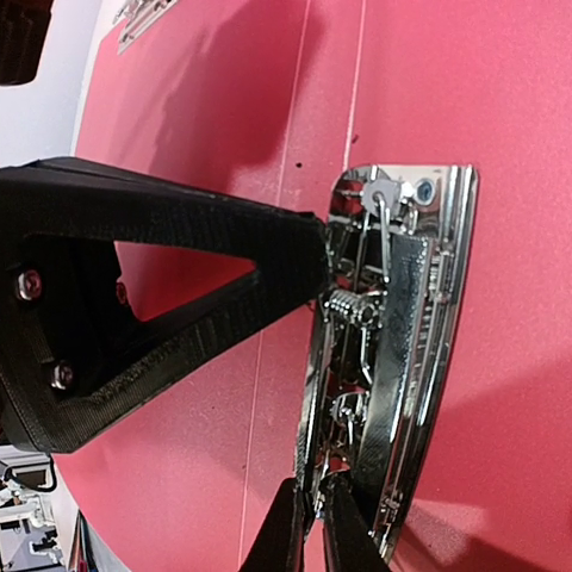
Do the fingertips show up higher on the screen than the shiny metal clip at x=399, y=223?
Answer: nope
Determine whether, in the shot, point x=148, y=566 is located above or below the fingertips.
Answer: below
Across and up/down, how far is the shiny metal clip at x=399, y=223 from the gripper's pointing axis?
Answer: right: 1.7 cm / up: 6.5 cm
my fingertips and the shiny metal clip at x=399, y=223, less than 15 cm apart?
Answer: yep
